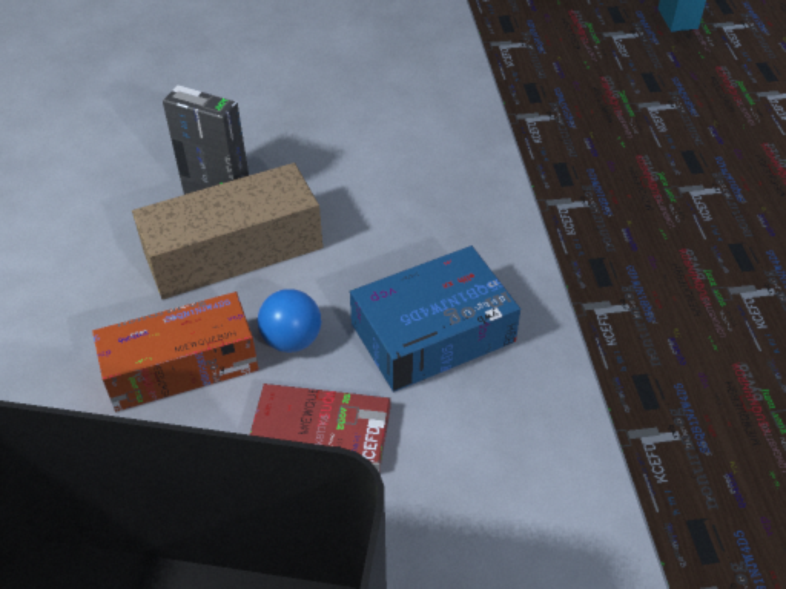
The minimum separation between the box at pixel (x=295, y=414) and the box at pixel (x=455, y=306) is 0.9 cm.
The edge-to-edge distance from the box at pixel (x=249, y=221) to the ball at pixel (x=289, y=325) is 4.1 cm.
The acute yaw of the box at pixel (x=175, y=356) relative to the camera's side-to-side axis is 20°.
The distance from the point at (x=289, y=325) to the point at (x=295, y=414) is 4.7 cm.
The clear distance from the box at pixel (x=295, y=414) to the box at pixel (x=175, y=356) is 1.6 cm.
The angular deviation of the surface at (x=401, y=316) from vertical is 90°.
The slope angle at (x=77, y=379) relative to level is 0°.
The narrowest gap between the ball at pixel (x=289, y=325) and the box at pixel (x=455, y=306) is 1.7 cm.
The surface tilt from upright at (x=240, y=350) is 0°.
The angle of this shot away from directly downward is 41°.
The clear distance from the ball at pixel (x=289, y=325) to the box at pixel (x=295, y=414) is 2.1 cm.
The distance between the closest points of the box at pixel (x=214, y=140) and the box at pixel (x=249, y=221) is 1.0 cm.
